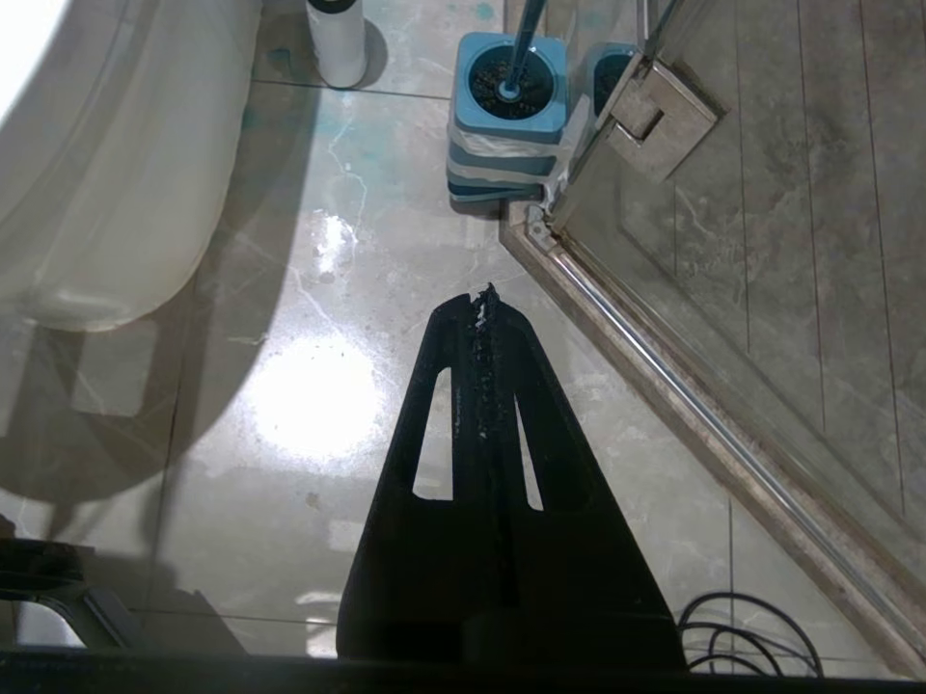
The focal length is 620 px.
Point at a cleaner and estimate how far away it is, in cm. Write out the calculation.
Pixel: (336, 40)
Opposite edges: (313, 45), (365, 41)
Span in pixels = sqrt((365 - 313)**2 + (45 - 41)**2) = 52 px
Real span ~ 5.7 cm
Distance from the camera = focal length * real span / span in pixels = 620 * 5.7 / 52 = 68.0 cm
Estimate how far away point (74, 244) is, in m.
0.337
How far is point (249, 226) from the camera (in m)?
0.681
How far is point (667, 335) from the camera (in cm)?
54.5
